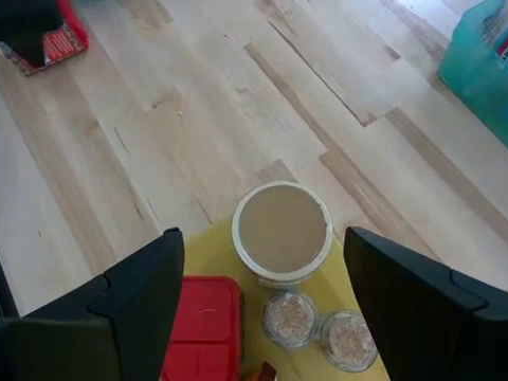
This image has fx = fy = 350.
I'm the arm. In my wrist camera, how far is the red box at (204,319) above or below where I'm pointing?
Answer:
Down 93 mm
How far must I translate sideways so my jaws align with the red box at (204,319)?
Answer:
Left 32 mm
How far laterally do the gripper fingers have to travel to be aligned with the tan-lidded can at (283,233)?
Answer:
Right 15 mm
If we only count the gripper's forward direction, how far is the tan-lidded can at (283,233) from the fingertips?
Answer:
81 mm
Range to the red box at (204,319)?
Answer:
211 mm
